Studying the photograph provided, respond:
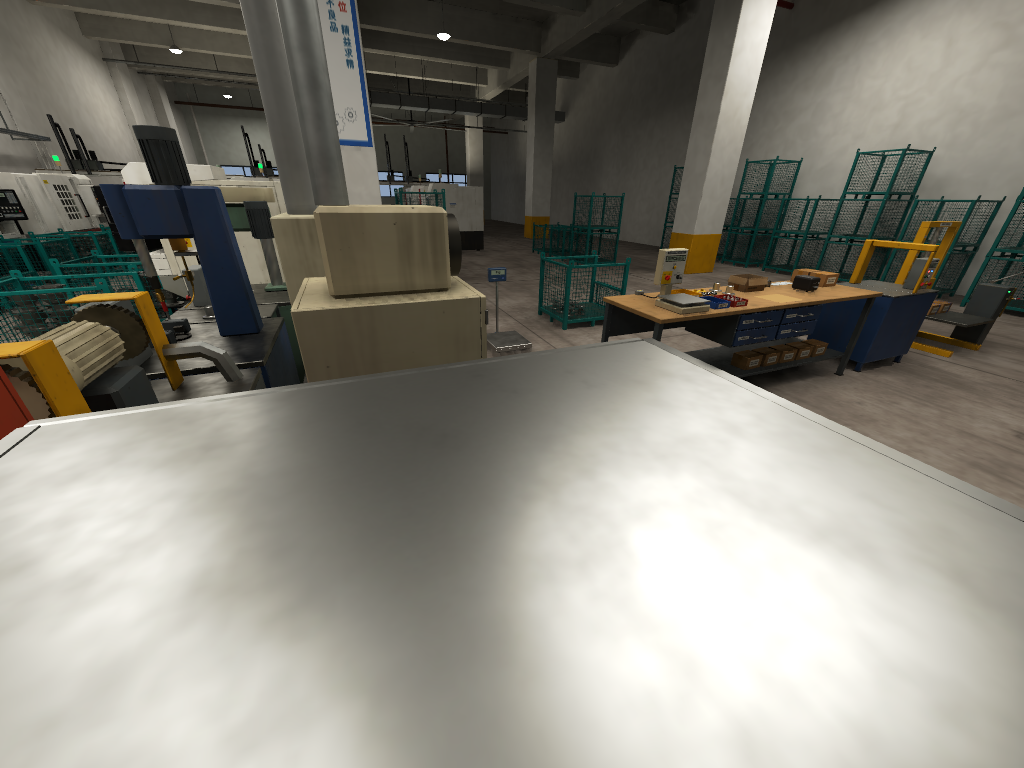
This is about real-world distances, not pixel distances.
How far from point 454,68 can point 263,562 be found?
76.699 ft

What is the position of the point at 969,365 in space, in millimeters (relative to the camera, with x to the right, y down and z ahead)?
(5048, -204, 4190)

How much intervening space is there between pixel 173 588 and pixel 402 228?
1121mm

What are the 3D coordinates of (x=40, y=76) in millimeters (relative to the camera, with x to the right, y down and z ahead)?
(-13855, -9036, 11158)

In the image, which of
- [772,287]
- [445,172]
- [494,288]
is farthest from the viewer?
[445,172]

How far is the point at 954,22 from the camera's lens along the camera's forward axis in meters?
6.994

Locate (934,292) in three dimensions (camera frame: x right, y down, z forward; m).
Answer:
(4.302, -0.932, 3.866)

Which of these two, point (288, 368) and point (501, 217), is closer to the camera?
point (288, 368)

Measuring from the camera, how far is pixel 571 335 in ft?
16.127

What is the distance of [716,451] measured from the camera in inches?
12.61

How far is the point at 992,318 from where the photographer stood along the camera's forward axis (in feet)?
14.810

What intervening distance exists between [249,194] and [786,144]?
40.941 ft

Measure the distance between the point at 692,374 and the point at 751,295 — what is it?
138.40 inches

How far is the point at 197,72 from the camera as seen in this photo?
16.948m

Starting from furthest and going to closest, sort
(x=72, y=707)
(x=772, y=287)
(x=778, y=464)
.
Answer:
(x=772, y=287)
(x=778, y=464)
(x=72, y=707)

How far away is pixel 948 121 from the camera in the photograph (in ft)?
23.773

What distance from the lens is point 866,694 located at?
16.3cm

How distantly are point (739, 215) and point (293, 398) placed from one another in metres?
13.516

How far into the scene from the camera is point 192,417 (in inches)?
14.05

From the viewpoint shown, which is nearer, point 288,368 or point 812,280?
point 288,368

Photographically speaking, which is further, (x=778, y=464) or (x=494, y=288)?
(x=494, y=288)

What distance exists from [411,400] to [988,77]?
11961 mm

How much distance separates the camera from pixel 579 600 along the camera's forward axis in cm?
20.0
